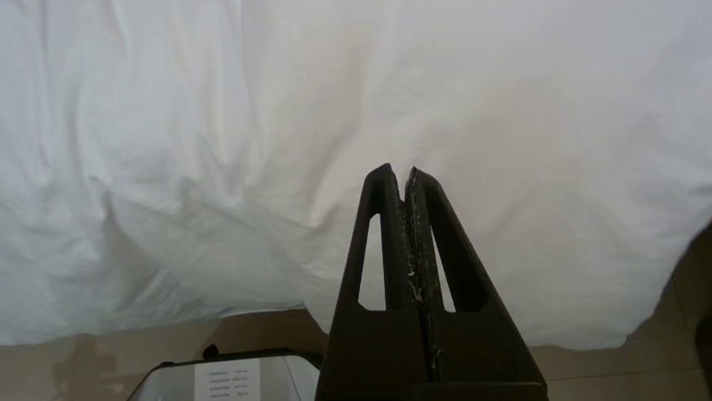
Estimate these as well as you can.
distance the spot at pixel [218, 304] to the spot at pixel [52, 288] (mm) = 186
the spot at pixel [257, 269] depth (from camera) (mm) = 477
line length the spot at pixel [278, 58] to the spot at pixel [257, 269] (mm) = 256
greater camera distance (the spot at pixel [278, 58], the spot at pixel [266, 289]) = spot at pixel [266, 289]
